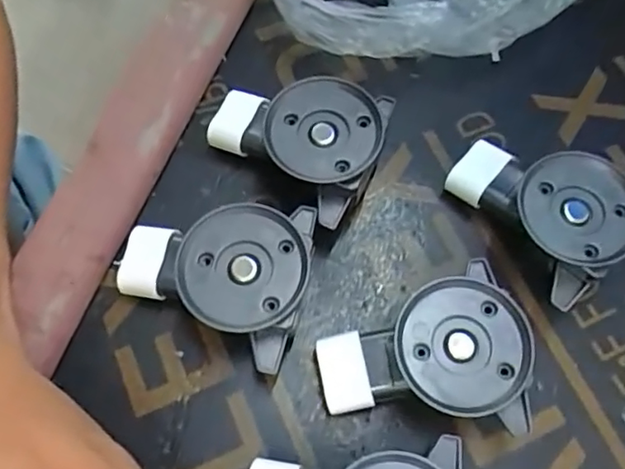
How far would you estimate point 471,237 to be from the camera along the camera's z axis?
22.4 centimetres

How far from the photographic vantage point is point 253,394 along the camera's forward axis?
20.2cm

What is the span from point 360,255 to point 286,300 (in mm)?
47

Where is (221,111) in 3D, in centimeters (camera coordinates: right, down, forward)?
(-3.5, -4.8, 22.6)

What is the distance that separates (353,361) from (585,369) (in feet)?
0.28

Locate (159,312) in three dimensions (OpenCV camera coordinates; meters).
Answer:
(-0.055, 0.028, 0.212)

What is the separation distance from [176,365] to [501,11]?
0.18m

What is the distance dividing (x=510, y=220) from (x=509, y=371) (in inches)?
2.44

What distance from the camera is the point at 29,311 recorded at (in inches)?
7.75

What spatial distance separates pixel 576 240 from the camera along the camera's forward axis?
19.9 cm

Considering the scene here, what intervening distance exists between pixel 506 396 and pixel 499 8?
14.9 centimetres

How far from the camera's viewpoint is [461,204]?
227mm

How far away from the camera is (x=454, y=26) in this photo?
22.8 cm

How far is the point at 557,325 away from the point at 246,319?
116mm

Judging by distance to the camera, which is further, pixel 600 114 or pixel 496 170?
pixel 600 114

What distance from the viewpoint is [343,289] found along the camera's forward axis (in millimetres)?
216

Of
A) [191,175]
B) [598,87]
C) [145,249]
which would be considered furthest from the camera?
[598,87]

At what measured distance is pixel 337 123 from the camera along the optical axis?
0.21 meters

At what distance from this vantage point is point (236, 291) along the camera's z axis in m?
0.19

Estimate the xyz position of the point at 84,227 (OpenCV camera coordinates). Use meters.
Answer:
(-0.083, -0.003, 0.213)

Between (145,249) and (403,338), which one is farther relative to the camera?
(145,249)

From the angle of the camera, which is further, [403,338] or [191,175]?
[191,175]

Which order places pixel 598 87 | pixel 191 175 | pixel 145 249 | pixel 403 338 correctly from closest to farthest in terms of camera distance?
pixel 403 338
pixel 145 249
pixel 191 175
pixel 598 87
